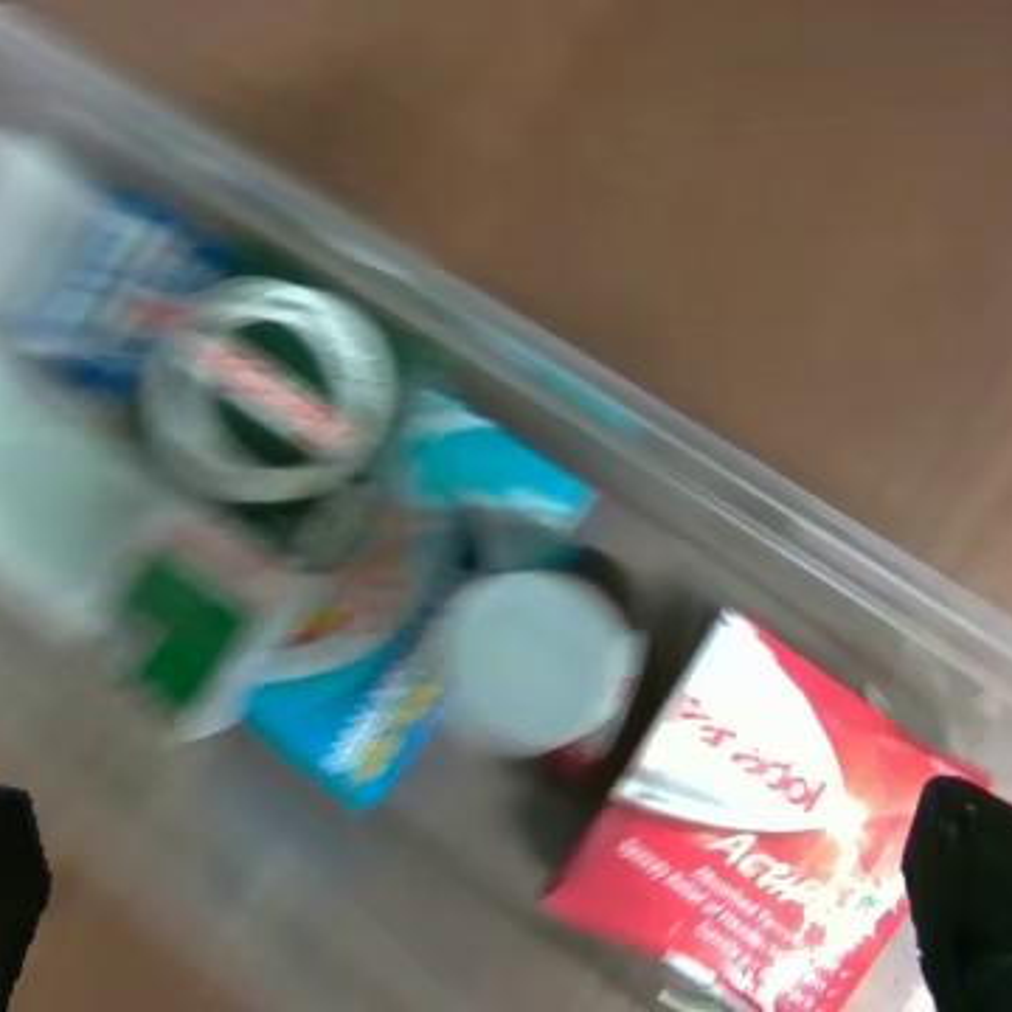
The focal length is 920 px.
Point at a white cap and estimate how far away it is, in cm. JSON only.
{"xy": [535, 662], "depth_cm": 22.8}
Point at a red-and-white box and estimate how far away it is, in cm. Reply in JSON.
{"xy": [754, 802], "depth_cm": 22.4}
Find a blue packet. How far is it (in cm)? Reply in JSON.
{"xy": [364, 706], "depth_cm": 25.0}
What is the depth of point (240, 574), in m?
0.24
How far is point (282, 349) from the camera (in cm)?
24.3
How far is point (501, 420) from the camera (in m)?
0.29
